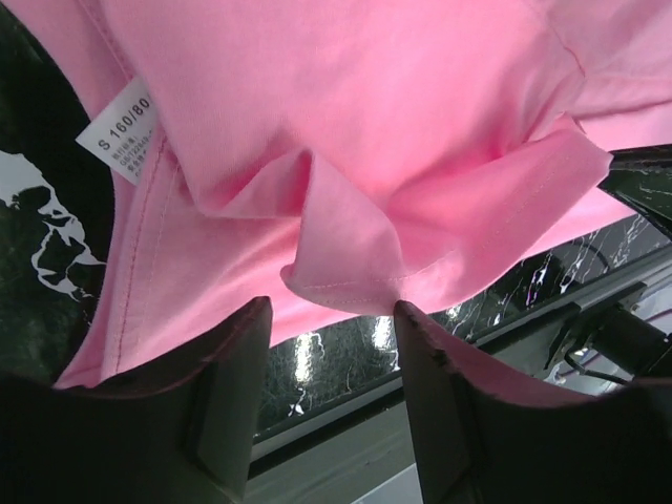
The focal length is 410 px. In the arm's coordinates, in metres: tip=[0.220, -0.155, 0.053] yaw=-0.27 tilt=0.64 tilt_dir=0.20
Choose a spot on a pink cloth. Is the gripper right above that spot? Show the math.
Pink cloth: at (358, 154)
Going straight down, the gripper lands at: (285, 260)
Offset right in the picture ≈ 0.032 m
Offset up in the picture ≈ 0.042 m
Picture right, in the arm's axes = (cos(yaw), sin(yaw)) = (cos(-0.27), sin(-0.27)) = (0.964, -0.267)
Picture up, in the arm's axes = (-sin(yaw), cos(yaw)) = (0.267, 0.964)
Move = offset right × picture right + offset up × picture up = 0.032 × (0.964, -0.267) + 0.042 × (0.267, 0.964) = (0.042, 0.032) m
New position = tip + move = (0.220, -0.155) + (0.042, 0.032) = (0.262, -0.123) m
Length of the move = √(0.042² + 0.032²) = 0.053 m
Lined up (within 0.02 m)? 0.053 ≥ 0.02, so no
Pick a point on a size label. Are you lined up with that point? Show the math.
Size label: at (118, 137)
Going straight down, the gripper lands at: (285, 260)
Offset right in the picture ≈ -0.050 m
Offset up in the picture ≈ 0.061 m
Picture right, in the arm's axes = (cos(yaw), sin(yaw)) = (cos(-0.27), sin(-0.27)) = (0.964, -0.267)
Picture up, in the arm's axes = (-sin(yaw), cos(yaw)) = (0.267, 0.964)
Move = offset right × picture right + offset up × picture up = -0.050 × (0.964, -0.267) + 0.061 × (0.267, 0.964) = (-0.032, 0.072) m
New position = tip + move = (0.220, -0.155) + (-0.032, 0.072) = (0.188, -0.083) m
Length of the move = √((-0.032)² + 0.072²) = 0.079 m
Lined up (within 0.02 m)? 0.079 ≥ 0.02, so no
